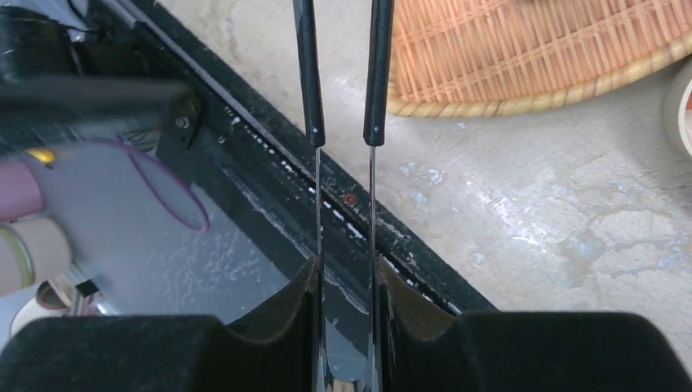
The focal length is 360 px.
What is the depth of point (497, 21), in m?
0.21
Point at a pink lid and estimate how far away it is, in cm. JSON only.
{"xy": [20, 191], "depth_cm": 58.0}
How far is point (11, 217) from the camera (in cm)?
57.1
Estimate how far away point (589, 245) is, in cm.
24.8
